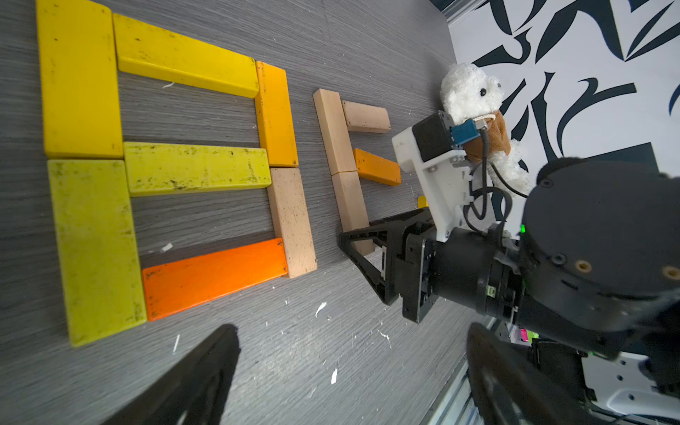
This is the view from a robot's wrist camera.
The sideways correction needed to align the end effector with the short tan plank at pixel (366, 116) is 2.7 cm to the right.
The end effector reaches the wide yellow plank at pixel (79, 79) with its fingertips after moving 15.0 cm to the left, 8.7 cm up and 8.6 cm forward.
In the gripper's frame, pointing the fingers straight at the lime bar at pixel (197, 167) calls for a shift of 10.3 cm to the left and 3.5 cm up.
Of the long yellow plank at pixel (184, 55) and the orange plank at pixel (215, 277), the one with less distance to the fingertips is the orange plank.
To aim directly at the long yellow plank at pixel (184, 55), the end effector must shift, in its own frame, up.
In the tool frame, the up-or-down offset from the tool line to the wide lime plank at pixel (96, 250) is 1.1 cm up.
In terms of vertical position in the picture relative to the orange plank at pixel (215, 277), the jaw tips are further down.
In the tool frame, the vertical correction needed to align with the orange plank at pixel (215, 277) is 2.5 cm down.
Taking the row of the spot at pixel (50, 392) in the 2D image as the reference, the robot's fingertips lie above it.
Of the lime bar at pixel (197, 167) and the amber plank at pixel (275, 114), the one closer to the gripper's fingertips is the lime bar.
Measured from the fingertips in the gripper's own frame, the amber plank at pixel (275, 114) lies 6.4 cm to the left, 5.9 cm up and 16.5 cm forward.
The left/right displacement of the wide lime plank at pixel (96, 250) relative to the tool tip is 13.3 cm to the left.
